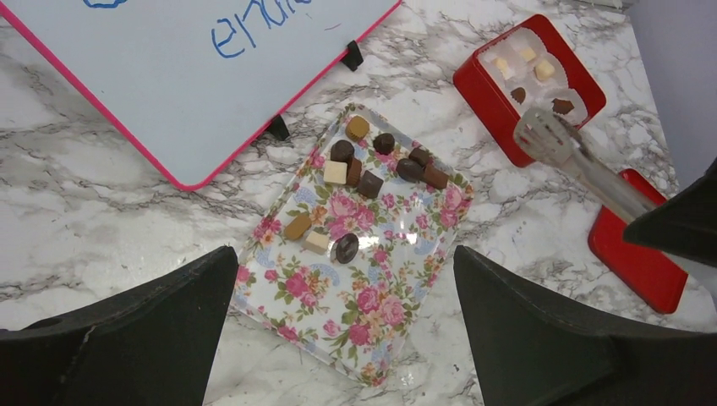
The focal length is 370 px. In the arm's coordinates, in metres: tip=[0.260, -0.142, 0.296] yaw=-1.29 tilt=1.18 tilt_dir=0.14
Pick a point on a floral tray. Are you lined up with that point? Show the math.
Floral tray: at (339, 308)
Where the gripper would land if lowered straight down: (273, 293)
Offset right in the image: about 0.076 m
Offset up in the image: about -0.015 m
Image right, in the arm's axes = (cos(yaw), sin(yaw)) = (cos(-1.29), sin(-1.29)) = (0.277, -0.961)
Image up, in the arm's axes = (-sin(yaw), cos(yaw)) = (0.961, 0.277)
Move = offset right * image right + offset up * image up = 0.076 * (0.277, -0.961) + (-0.015) * (0.961, 0.277) = (0.007, -0.077) m
Target = tip + move = (0.260, -0.142) + (0.007, -0.077) = (0.267, -0.219) m
Distance to move = sqrt(0.007^2 + (-0.077)^2) = 0.077 m
Lined up (within 0.02 m)? 0.077 >= 0.02, so no
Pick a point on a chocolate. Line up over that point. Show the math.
Chocolate: at (384, 143)
Where the gripper would land if lowered straight down: (273, 293)
Offset right in the image: about 0.127 m
Offset up in the image: about 0.190 m
Image right, in the arm's axes = (cos(yaw), sin(yaw)) = (cos(-1.29), sin(-1.29)) = (0.277, -0.961)
Image up, in the arm's axes = (-sin(yaw), cos(yaw)) = (0.961, 0.277)
Move = offset right * image right + offset up * image up = 0.127 * (0.277, -0.961) + 0.190 * (0.961, 0.277) = (0.218, -0.069) m
Target = tip + move = (0.260, -0.142) + (0.218, -0.069) = (0.478, -0.211) m
Distance to move = sqrt(0.218^2 + (-0.069)^2) = 0.229 m
Lined up to begin with (within 0.02 m)? 0.229 >= 0.02, so no
